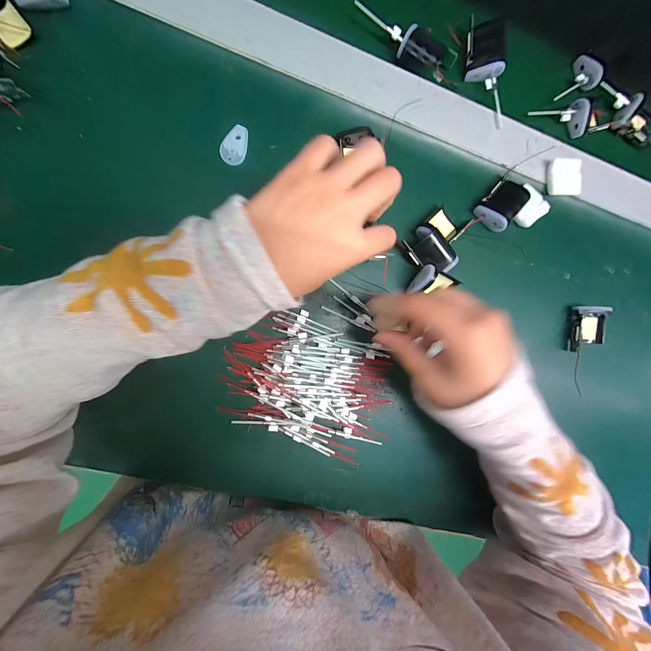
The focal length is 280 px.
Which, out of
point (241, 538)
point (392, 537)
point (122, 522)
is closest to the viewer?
point (122, 522)

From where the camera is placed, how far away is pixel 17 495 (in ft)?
0.498

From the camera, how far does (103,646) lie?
14.4 cm

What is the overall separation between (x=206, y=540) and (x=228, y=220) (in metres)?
0.237

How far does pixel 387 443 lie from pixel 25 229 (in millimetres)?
383

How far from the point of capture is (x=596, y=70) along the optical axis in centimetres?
29.2

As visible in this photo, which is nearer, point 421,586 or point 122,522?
point 122,522

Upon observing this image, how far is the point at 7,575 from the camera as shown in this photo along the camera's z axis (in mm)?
137

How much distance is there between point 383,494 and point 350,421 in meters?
0.093

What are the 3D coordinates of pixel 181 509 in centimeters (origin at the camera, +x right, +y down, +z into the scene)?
(-12.5, 16.0, 23.9)

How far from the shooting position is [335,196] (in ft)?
0.510

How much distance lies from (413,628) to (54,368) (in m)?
0.265

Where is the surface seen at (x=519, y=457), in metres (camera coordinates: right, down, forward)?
(0.123, 0.083, 0.174)

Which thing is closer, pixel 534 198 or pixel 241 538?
pixel 241 538

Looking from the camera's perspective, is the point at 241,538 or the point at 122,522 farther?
the point at 241,538

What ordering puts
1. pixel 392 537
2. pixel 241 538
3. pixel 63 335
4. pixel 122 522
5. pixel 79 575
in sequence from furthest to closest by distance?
pixel 392 537
pixel 241 538
pixel 122 522
pixel 79 575
pixel 63 335

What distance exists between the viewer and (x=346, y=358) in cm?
26.7

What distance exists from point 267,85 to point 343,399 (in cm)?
29.9

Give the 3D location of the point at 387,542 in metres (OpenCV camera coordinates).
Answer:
(0.063, 0.219, 0.278)

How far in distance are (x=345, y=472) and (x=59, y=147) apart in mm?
390

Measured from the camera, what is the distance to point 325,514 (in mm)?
282

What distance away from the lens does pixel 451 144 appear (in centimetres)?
28.4

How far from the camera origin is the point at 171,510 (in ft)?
0.758
